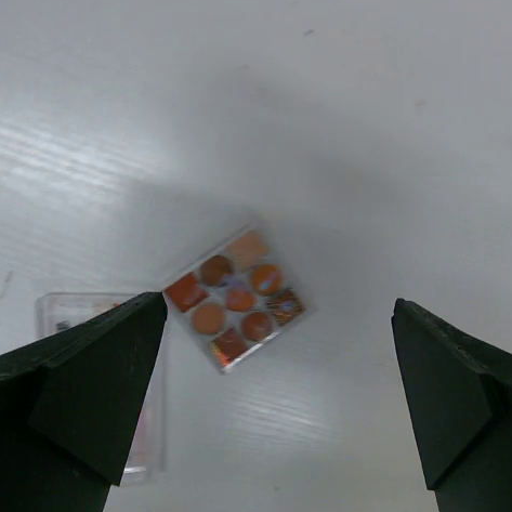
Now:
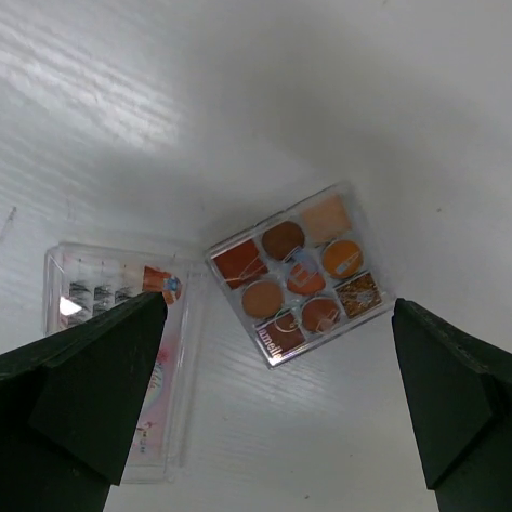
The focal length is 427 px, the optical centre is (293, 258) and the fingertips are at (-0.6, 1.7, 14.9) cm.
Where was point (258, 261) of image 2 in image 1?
[199, 289]
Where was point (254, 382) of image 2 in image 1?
[212, 388]
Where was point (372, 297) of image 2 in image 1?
[295, 306]
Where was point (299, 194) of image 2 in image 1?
[222, 234]
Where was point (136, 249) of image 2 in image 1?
[105, 291]
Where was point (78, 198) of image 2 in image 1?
[57, 259]
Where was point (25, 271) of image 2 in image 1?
[20, 318]
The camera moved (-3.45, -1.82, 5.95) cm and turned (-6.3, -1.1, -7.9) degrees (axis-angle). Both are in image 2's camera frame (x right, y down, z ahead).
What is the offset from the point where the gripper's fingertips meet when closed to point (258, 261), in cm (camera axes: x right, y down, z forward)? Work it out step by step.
In image 1: (199, 289)
Lens distortion: small
With the camera's turn undone = (199, 289) rotated by (6.3, 1.1, 7.9) degrees = (207, 230)
Shift in x = 207 - 258 = -51 px
Pixels from centre = 207 - 293 = -86 px
Depth = (focal length * move right - pixels from centre * move ahead) / shift = (427 * (-3.45) - (-86) * 5.95) / (-51) = (-1473.15 - (-511.7)) / (-51) = -961.45 / (-51) = 18.9 cm
Right of the camera = (x - centre x) * depth / focal length = (258 - 293) * 18.9 / 427 = -1.5 cm
Down from the camera = (y - centre y) * depth / focal length = (261 - 258) * 18.9 / 427 = 0.1 cm
From the fingertips = (right, down, depth) - fingertips = (-1.5, 0.1, 18.9) - (-0.6, 1.7, 14.9) = (-0.9, -1.6, 4.0) cm
Would the fingertips close on that exact spot? no
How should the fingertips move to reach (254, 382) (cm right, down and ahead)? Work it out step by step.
In image 1: (212, 388)
Lens distortion: small
With the camera's turn undone = (212, 388) rotated by (6.3, 1.1, 7.9) degrees = (209, 327)
Shift in y = 327 - 382 = -55 px
Pixels from centre = 327 - 258 = 69 px
Depth = (focal length * move down - pixels from centre * move ahead) / shift = (427 * (-1.82) - 69 * 5.95) / (-55) = (-777.14 - 410.55) / (-55) = -1187.69 / (-55) = 21.6 cm
Right of the camera = (x - centre x) * depth / focal length = (254 - 293) * 21.6 / 427 = -2.0 cm
Down from the camera = (y - centre y) * depth / focal length = (382 - 258) * 21.6 / 427 = 6.3 cm
From the fingertips = (right, down, depth) - fingertips = (-2.0, 6.3, 21.6) - (-0.6, 1.7, 14.9) = (-1.4, 4.6, 6.7) cm
Would the fingertips close on that exact spot? no
